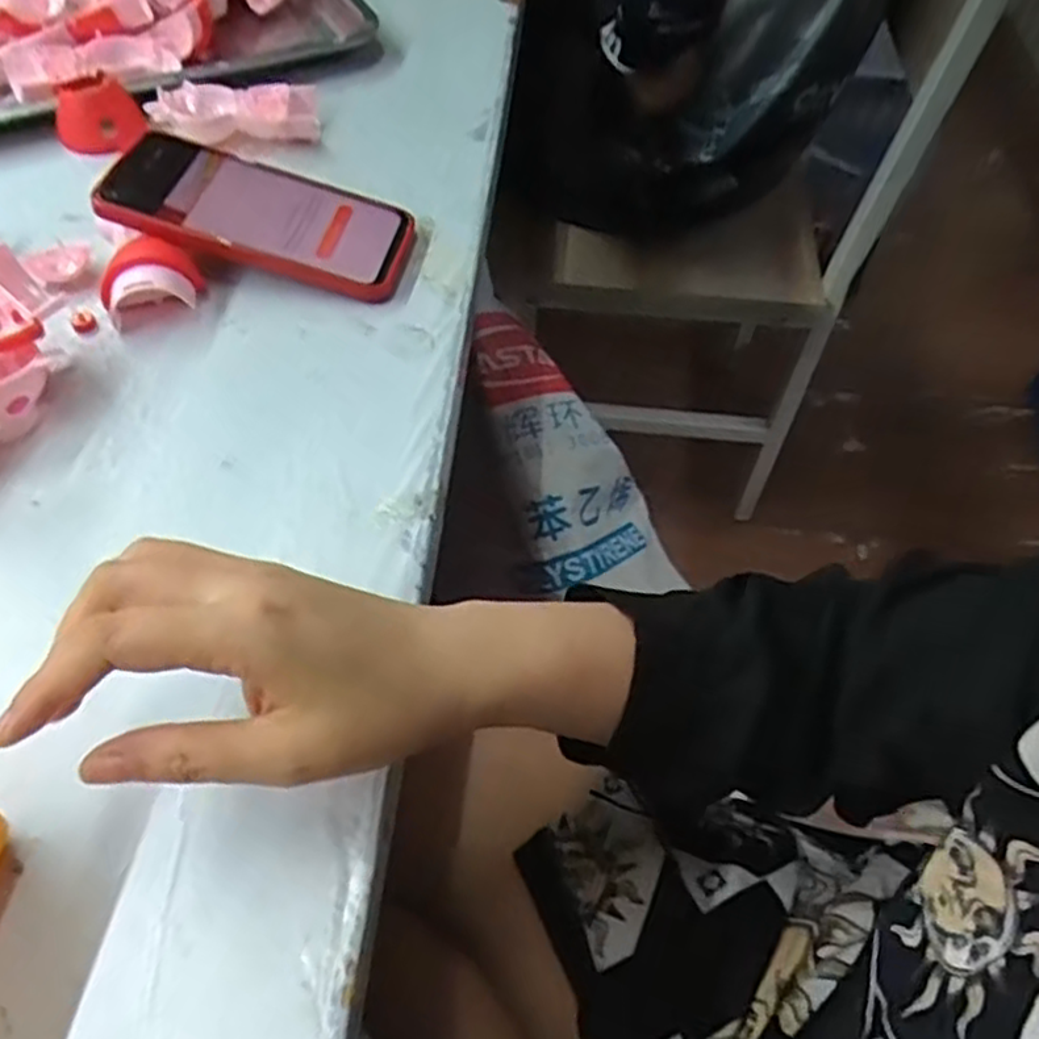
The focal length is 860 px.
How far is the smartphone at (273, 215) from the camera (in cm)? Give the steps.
Edges: (108, 170), (407, 263)
True size across the view: about 17.8 cm
Size in the image = sqrt((407 - 108)^2 + (263 - 170)^2) = 313 px
Distance from the camera = focal length * true size / size in the image = 860 * 17.8 / 313 = 48.9 cm
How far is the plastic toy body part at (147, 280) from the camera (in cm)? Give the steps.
Edges: (101, 281), (205, 281)
True size across the view: about 5.6 cm
Size in the image = 205 - 101 = 104 px
Distance from the camera = focal length * true size / size in the image = 860 * 5.6 / 104 = 46.3 cm
